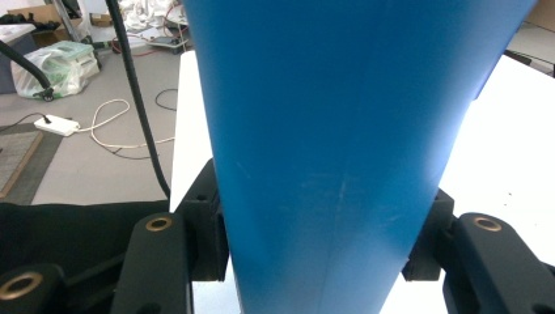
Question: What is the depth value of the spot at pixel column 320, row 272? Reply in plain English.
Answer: Seen from the camera, the spot at pixel column 320, row 272 lies at a depth of 7.0 centimeters.

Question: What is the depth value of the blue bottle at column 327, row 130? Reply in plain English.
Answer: The blue bottle at column 327, row 130 appears at a camera distance of 4.7 centimeters.

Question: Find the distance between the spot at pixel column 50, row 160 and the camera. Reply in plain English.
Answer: The z-distance from the camera to the spot at pixel column 50, row 160 is 153.1 centimeters.

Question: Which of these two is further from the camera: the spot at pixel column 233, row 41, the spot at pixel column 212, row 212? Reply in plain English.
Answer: Of the spot at pixel column 233, row 41 and the spot at pixel column 212, row 212, the one farther from the camera is the spot at pixel column 212, row 212.

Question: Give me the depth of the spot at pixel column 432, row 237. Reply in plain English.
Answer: The image puts the spot at pixel column 432, row 237 at a depth of 7.7 centimeters.

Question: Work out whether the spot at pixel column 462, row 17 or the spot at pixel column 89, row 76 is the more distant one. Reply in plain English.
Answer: Between the spot at pixel column 462, row 17 and the spot at pixel column 89, row 76, the object deeper in the scene is the spot at pixel column 89, row 76.

